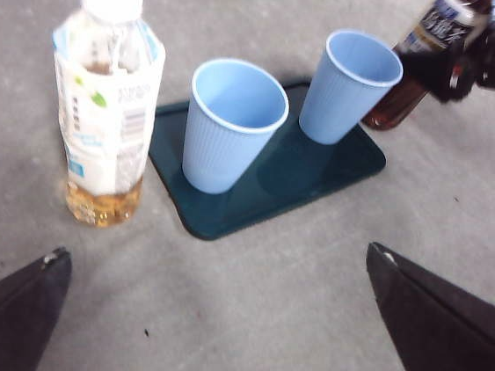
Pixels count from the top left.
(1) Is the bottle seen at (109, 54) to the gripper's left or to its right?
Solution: The answer is left.
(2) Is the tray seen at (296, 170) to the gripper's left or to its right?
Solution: The answer is right.
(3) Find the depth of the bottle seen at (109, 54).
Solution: 220mm.
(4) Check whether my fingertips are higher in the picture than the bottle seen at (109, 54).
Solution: No.
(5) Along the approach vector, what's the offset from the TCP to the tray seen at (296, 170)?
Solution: Close to 302mm.
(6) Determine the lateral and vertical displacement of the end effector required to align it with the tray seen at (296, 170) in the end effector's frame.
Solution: Go 83mm right and 93mm down.
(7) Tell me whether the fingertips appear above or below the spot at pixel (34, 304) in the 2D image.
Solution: In the 2D image, the fingertips are above the spot at pixel (34, 304).
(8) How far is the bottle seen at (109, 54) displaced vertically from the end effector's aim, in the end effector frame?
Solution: 49mm up relative to the gripper axis.
